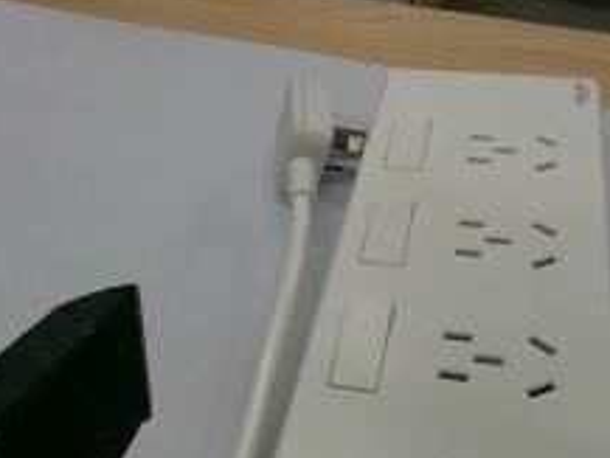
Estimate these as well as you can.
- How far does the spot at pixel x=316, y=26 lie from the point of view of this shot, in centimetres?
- 38.5 centimetres
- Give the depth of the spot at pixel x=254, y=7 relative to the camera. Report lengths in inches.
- 16.2 inches
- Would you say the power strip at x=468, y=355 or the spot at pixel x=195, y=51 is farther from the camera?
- the spot at pixel x=195, y=51
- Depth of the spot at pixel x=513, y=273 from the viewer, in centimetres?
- 18.0 centimetres
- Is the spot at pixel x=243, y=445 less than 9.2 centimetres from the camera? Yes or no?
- no
